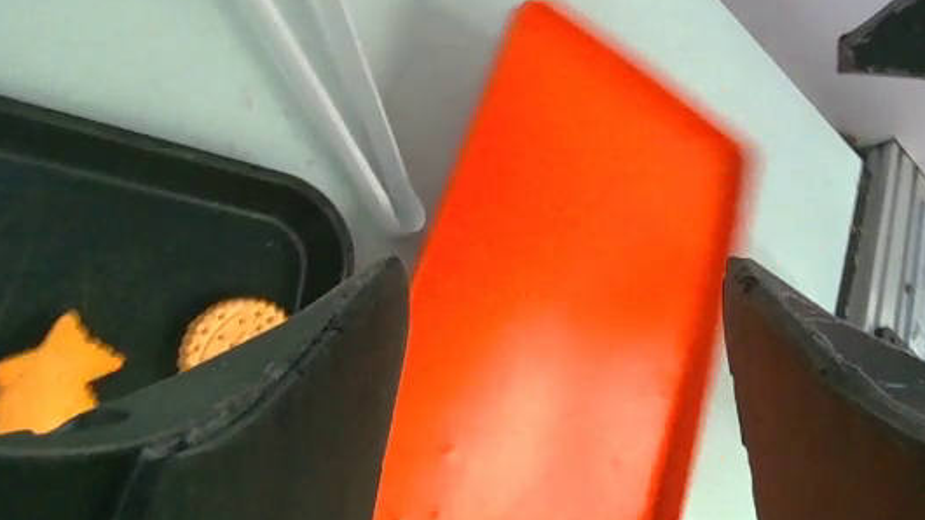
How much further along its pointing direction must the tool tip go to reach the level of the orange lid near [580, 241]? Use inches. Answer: Approx. 6.2in.
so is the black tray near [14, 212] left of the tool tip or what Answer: yes
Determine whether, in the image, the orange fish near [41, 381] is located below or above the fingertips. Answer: The orange fish near [41, 381] appears below the fingertips in the image.
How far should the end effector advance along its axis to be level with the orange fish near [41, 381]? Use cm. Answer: About 3.3cm along the axis.
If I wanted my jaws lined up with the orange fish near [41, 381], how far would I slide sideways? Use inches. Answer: About 7.4in to the left, I think.
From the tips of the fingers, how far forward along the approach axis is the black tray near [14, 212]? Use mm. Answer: 92mm in the pointing direction.
